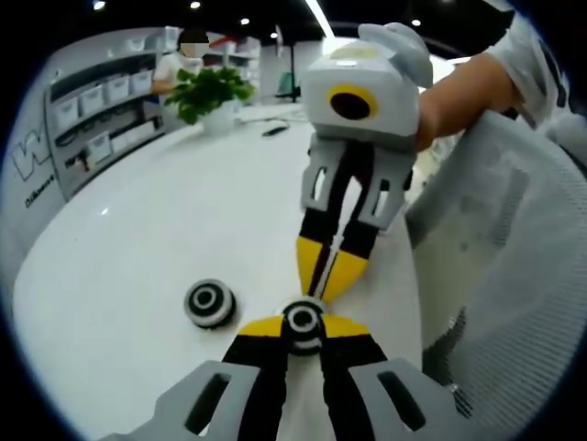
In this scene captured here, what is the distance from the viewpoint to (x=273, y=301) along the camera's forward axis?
0.153 m

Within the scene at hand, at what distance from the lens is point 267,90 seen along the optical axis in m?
3.733

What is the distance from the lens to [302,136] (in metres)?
0.541

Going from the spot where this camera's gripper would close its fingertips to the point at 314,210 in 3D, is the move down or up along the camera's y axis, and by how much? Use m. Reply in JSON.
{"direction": "up", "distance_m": 0.069}

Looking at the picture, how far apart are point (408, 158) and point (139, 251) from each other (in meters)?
0.307

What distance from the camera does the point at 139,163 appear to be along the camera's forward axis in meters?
0.513

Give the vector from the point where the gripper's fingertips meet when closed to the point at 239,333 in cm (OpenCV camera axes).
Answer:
(-3.4, -0.4, -3.0)

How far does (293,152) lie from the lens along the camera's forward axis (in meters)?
0.428

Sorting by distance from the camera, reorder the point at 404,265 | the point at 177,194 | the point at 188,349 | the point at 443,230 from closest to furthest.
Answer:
the point at 188,349 → the point at 404,265 → the point at 177,194 → the point at 443,230

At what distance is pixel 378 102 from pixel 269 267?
0.525 feet

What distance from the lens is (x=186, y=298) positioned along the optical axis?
0.130 m

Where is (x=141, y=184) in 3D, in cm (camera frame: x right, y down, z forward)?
(-39.4, -10.4, 36.3)

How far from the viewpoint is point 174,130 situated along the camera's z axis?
1.640 meters

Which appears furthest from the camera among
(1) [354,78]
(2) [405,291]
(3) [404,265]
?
(3) [404,265]

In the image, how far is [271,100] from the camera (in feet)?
10.947

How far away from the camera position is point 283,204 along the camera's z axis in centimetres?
26.1

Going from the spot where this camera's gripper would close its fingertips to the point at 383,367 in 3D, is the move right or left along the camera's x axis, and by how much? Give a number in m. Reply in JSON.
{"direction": "right", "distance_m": 0.029}

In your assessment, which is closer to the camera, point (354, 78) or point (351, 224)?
point (354, 78)

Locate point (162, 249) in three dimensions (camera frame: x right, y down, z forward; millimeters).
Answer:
(-169, 29, 197)

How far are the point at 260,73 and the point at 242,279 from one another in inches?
190.35

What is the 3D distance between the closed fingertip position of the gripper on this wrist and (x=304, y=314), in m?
0.011

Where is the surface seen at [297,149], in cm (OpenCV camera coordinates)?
(-0.4, -18.2, 44.0)

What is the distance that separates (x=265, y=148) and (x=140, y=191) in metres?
0.326

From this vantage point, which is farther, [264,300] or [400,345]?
[264,300]

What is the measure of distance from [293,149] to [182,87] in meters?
0.553

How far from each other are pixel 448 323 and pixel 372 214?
120.5 cm

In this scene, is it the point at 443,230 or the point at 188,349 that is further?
the point at 443,230
